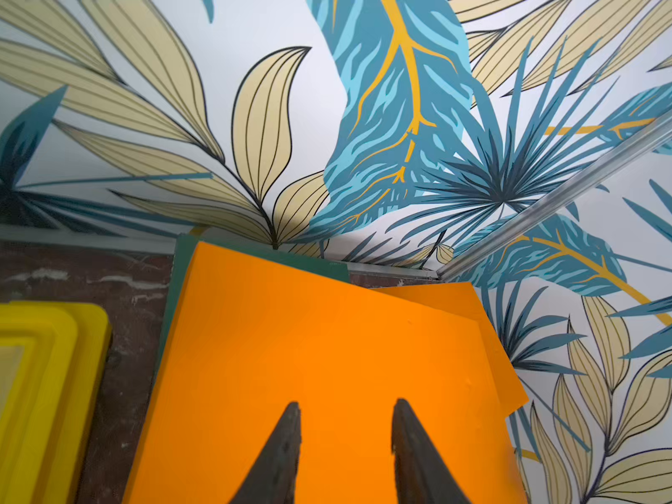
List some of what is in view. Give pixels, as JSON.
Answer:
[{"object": "yellow-and-black toolbox", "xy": [9, 392]}]

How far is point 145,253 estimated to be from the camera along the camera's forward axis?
0.458 m

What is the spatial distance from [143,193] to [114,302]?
14.2 centimetres

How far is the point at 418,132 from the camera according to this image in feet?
1.368

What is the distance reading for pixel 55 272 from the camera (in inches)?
14.72

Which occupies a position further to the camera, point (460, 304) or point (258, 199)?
point (460, 304)

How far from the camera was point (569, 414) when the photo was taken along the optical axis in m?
0.576

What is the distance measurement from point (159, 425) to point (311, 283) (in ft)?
0.479

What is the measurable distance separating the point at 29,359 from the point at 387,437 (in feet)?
0.866

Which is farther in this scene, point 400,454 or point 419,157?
point 419,157

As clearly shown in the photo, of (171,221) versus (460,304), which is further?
(460,304)

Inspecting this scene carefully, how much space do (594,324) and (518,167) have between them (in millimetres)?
339

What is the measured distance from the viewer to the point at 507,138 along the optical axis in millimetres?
465

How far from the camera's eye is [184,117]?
0.327m

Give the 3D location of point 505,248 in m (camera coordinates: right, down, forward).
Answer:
(0.443, -0.008, 0.721)

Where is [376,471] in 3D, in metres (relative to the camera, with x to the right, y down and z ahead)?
(0.032, 0.159, 0.218)

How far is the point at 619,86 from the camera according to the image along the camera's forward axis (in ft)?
1.375

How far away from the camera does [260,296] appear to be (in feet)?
0.785
